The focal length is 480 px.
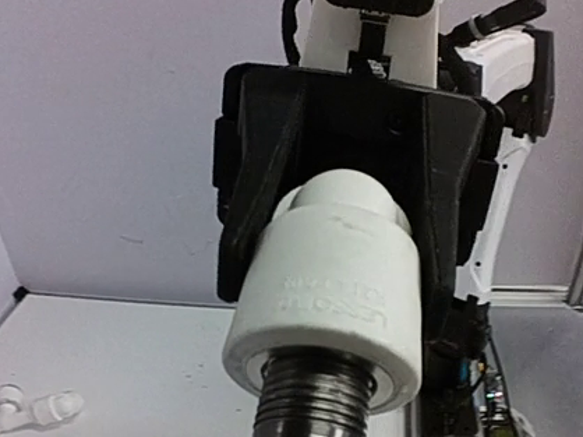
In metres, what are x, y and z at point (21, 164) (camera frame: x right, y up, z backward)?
(-0.469, 0.102, -0.735)

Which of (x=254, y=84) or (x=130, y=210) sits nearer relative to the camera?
(x=254, y=84)

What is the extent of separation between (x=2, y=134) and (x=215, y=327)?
50.1 cm

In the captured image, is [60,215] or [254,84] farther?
[60,215]

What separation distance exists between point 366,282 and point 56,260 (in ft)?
2.86

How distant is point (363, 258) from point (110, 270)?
803mm

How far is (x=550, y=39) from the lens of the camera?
1.322 ft

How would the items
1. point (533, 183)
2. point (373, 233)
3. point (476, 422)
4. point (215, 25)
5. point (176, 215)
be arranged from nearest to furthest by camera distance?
point (373, 233), point (476, 422), point (215, 25), point (533, 183), point (176, 215)

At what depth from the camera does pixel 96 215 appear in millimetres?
759

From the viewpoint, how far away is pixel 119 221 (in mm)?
758

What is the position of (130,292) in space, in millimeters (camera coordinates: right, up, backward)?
(-293, -132, -823)

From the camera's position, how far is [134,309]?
773mm

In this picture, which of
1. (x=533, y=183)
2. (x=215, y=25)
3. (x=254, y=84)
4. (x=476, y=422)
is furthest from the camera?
(x=533, y=183)

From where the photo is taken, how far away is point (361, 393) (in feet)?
0.24

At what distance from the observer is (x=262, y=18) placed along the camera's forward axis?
58.1cm

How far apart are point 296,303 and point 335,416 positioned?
0.064 ft

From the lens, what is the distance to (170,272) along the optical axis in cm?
78.9

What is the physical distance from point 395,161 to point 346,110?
0.90 inches

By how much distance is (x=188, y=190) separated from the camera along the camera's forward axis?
714 mm

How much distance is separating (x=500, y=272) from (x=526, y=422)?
27.2 cm

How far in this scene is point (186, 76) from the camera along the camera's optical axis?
0.63m

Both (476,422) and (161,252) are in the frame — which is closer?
(476,422)

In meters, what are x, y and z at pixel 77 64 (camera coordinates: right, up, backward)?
(-0.319, 0.236, -0.643)
